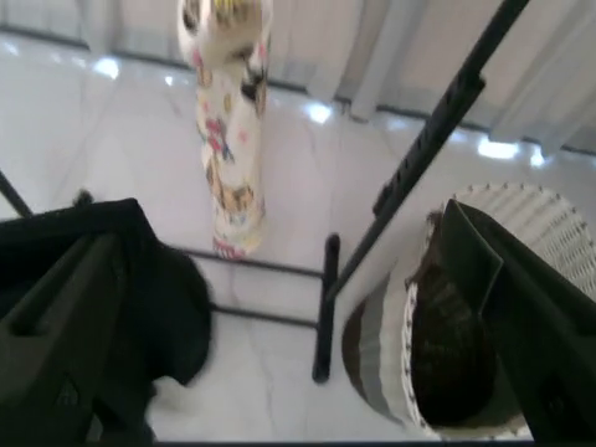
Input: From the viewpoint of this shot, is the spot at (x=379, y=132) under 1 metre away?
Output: No
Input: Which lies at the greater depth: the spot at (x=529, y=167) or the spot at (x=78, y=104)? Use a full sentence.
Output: In this photo, of the spot at (x=529, y=167) and the spot at (x=78, y=104), the more distant one is the spot at (x=529, y=167).
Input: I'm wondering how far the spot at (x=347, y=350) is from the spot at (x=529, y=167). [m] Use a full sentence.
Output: The distance separating the spot at (x=529, y=167) and the spot at (x=347, y=350) is roughly 0.94 metres.
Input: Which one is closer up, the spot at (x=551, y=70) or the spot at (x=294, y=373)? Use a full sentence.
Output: Between the spot at (x=551, y=70) and the spot at (x=294, y=373), the lens is nearest to the spot at (x=294, y=373).
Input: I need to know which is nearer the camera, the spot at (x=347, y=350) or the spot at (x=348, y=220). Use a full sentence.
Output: In this photo, of the spot at (x=347, y=350) and the spot at (x=348, y=220), the one closer to the camera is the spot at (x=347, y=350).
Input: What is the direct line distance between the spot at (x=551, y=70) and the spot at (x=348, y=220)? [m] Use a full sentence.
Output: The spot at (x=551, y=70) and the spot at (x=348, y=220) sit about 0.72 metres from each other.
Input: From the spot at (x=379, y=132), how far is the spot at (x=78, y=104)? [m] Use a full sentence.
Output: The spot at (x=78, y=104) lies at a distance from the spot at (x=379, y=132) of about 0.99 metres.
